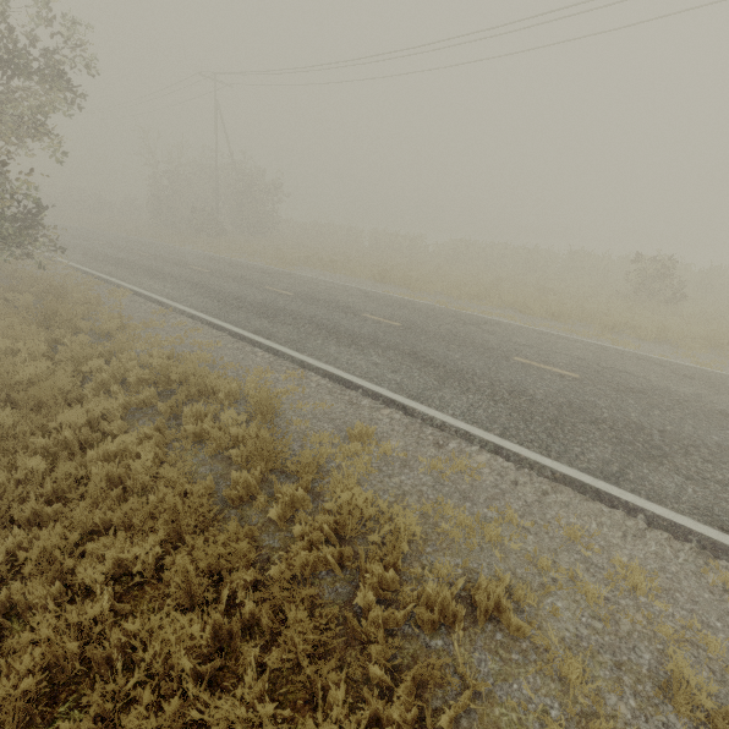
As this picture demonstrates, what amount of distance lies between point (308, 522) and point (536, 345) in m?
8.50

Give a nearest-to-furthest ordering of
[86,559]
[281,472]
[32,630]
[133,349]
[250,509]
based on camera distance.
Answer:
[32,630]
[86,559]
[250,509]
[281,472]
[133,349]

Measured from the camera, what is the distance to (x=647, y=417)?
718cm

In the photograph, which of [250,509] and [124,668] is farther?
[250,509]

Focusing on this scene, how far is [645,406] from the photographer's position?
7.57 metres

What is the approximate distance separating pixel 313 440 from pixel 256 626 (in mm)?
2869

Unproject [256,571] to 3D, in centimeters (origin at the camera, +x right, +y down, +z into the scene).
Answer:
(-119, 227, 437)

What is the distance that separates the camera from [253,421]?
6796mm

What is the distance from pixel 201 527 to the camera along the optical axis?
4.74 metres

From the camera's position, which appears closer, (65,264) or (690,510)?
(690,510)

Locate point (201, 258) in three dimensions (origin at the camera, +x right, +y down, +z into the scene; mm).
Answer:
(-8906, -5809, 21344)

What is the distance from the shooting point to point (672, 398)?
7.99 m

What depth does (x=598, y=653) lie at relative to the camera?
3592 mm

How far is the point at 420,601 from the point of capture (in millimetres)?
3996

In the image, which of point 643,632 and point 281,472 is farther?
point 281,472

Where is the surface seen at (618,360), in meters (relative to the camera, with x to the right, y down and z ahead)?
(6.56, -0.13, 10.03)

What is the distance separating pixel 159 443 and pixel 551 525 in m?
5.61

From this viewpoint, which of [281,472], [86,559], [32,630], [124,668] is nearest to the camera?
[124,668]

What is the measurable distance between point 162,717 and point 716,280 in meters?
27.8

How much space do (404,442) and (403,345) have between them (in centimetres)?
400

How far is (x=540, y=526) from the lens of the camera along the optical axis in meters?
4.97

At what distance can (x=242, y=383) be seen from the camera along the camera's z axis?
26.5ft
